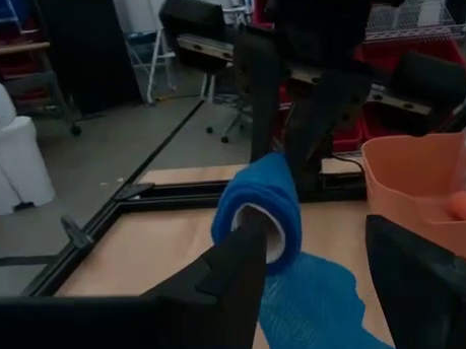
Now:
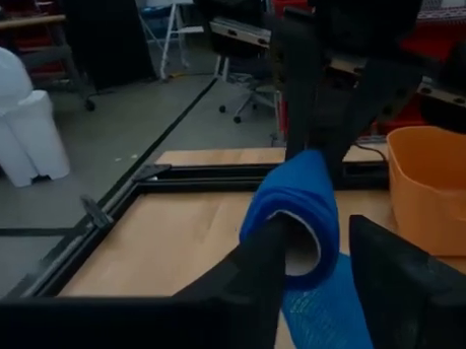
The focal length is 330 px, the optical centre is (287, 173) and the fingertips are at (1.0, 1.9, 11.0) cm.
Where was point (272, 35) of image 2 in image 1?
[234, 48]
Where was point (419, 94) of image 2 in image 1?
[373, 101]
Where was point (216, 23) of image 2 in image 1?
[183, 39]
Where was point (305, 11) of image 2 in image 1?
[265, 27]
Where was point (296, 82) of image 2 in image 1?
[260, 93]
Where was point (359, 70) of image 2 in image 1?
[317, 80]
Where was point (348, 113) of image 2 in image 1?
[309, 120]
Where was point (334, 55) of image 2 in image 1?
[293, 66]
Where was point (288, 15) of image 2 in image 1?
[249, 31]
